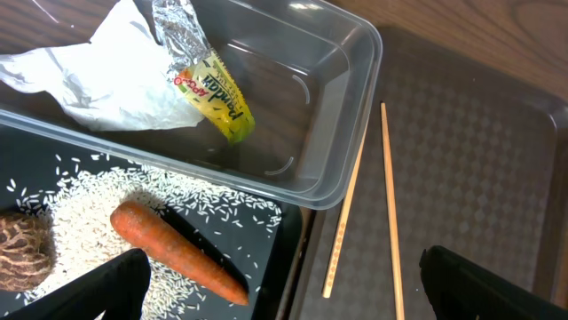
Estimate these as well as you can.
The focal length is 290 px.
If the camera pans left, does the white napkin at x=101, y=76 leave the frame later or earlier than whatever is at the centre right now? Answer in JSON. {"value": "later"}
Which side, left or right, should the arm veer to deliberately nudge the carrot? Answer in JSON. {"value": "left"}
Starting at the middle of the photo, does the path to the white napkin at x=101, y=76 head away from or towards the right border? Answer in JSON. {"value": "away from"}
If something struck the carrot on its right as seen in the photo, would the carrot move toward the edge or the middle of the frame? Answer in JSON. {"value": "the edge"}
